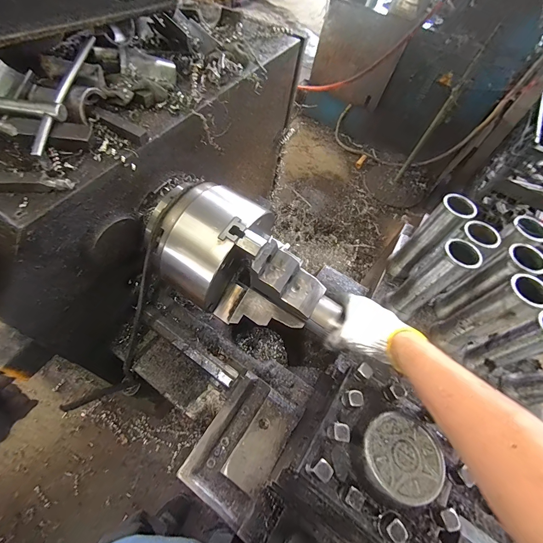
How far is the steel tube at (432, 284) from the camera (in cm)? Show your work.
Edges: (398, 315), (473, 244)
True size: about 17.5 cm
Apparent size = sqrt((473 - 398)^2 + (315 - 244)^2) = 103 px
Focal length: about 300 px
Distance = focal length * true size / apparent size = 300 * 17.5 / 103 = 51.0 cm
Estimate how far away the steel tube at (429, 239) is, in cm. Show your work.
Edges: (386, 272), (469, 199)
True size: about 20.6 cm
Apparent size = sqrt((469 - 386)^2 + (272 - 199)^2) = 111 px
Distance = focal length * true size / apparent size = 300 * 20.6 / 111 = 55.7 cm
